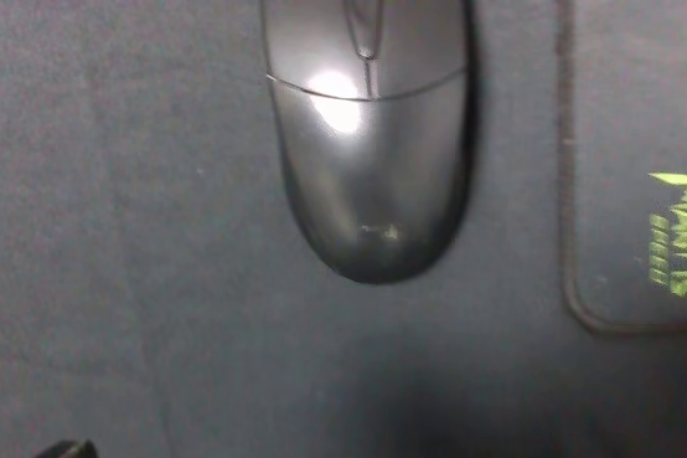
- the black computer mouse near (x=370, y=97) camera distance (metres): 0.219
